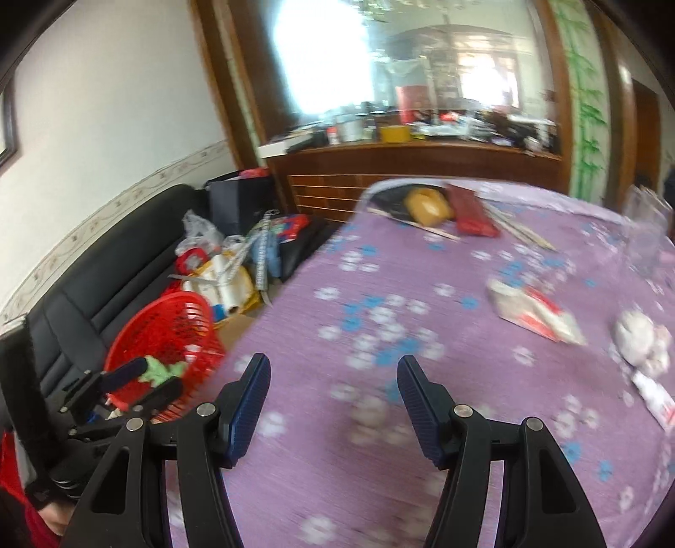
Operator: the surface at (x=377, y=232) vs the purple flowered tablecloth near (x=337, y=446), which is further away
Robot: From the camera's viewpoint, the farther of the surface at (x=377, y=232) and the purple flowered tablecloth near (x=337, y=446) is the surface at (x=377, y=232).
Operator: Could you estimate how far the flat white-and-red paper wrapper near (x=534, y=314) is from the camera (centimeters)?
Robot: The range from the camera to the flat white-and-red paper wrapper near (x=534, y=314) is 20.9 centimeters.
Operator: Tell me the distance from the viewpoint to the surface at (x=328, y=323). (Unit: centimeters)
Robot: From the lens, the surface at (x=328, y=323) is about 30.0 centimeters away.
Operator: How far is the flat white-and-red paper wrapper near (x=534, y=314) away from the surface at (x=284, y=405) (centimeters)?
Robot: Straight-line distance, the flat white-and-red paper wrapper near (x=534, y=314) to the surface at (x=284, y=405): 27.1 centimeters.
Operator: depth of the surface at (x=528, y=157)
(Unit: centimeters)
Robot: Relative to the camera, the surface at (x=528, y=157) sits at a depth of 50.1 centimeters.
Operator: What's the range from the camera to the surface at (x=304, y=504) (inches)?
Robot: Along the camera's viewing axis, the surface at (x=304, y=504) is 6.0 inches out.
